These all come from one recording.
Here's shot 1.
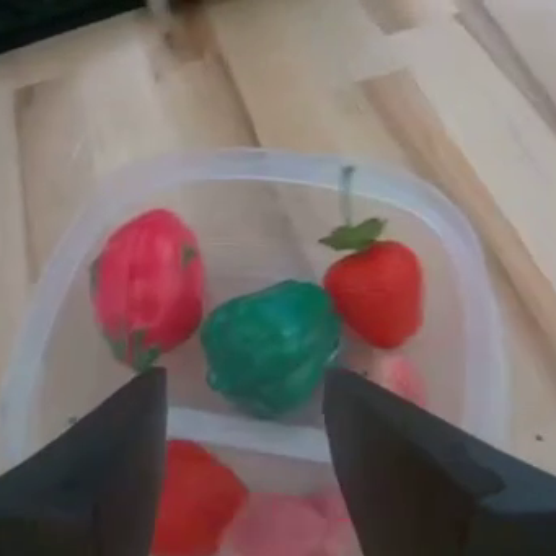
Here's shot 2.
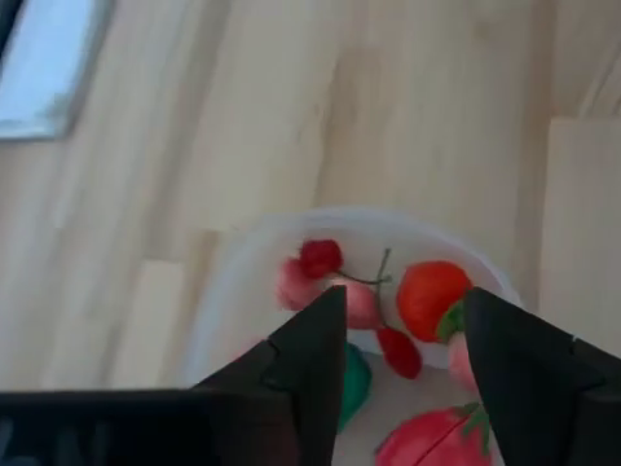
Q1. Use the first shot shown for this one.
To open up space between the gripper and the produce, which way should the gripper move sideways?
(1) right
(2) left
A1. (1)

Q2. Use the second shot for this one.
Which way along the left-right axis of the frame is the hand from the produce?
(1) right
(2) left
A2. (2)

